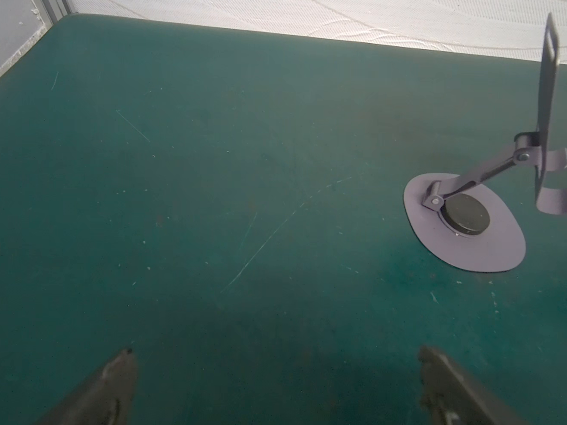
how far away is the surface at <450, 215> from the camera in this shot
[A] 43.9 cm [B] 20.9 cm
B
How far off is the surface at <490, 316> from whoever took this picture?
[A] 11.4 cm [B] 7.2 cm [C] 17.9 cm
C
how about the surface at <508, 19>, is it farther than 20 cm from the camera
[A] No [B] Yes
B
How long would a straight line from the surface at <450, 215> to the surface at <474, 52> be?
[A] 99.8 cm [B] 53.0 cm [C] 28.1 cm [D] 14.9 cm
C
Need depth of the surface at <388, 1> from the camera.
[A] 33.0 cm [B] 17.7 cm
A
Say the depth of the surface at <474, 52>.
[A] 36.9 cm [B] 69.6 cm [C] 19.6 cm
A
